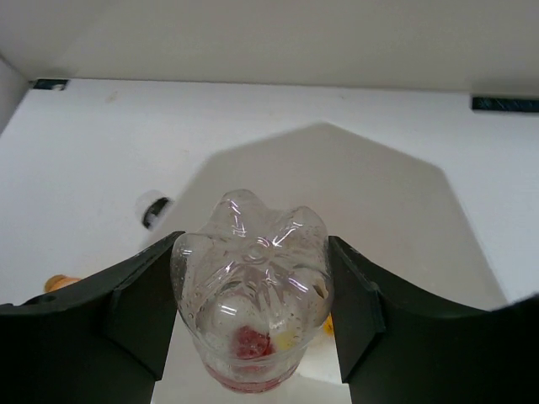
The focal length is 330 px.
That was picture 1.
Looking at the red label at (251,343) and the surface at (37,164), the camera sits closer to the red label at (251,343).
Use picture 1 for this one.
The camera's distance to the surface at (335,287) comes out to thirteen centimetres.
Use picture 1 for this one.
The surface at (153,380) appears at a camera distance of eleven centimetres.
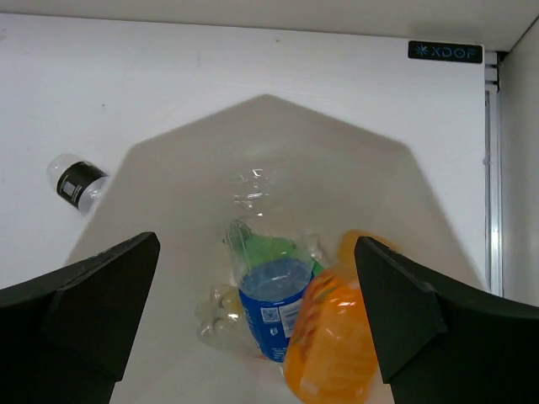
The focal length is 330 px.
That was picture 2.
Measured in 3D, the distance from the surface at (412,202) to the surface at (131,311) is forty-two centimetres.
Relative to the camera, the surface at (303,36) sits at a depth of fifty-four centimetres.
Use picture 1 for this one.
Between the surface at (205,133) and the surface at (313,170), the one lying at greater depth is the surface at (205,133).
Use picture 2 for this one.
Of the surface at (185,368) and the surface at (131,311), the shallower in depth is the surface at (131,311).
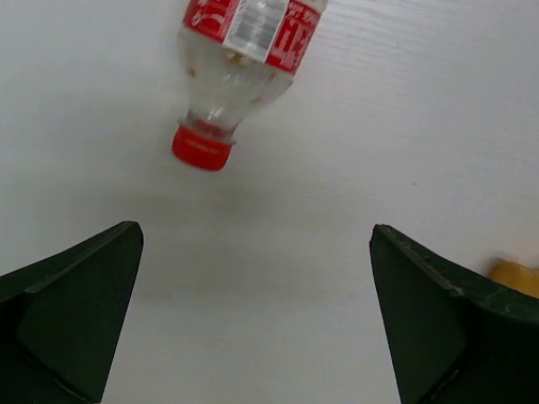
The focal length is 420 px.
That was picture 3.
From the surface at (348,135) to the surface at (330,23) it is seven centimetres.
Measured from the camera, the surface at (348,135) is twenty-six centimetres away.
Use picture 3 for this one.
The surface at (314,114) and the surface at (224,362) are nineteen centimetres apart.
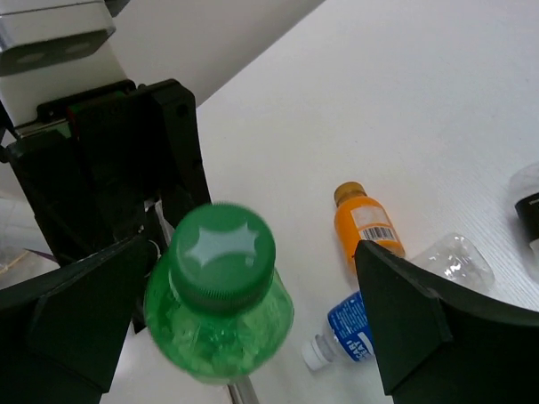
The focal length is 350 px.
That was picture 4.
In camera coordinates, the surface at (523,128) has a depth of forty-two centimetres.
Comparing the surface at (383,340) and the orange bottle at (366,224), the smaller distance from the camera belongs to the surface at (383,340).
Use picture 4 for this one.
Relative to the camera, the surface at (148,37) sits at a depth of seventy centimetres.
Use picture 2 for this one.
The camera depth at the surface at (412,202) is forty-six centimetres.
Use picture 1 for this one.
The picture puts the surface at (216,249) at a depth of thirteen centimetres.
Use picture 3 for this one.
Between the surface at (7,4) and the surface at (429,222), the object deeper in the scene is the surface at (429,222).
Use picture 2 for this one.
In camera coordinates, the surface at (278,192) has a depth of forty-eight centimetres.
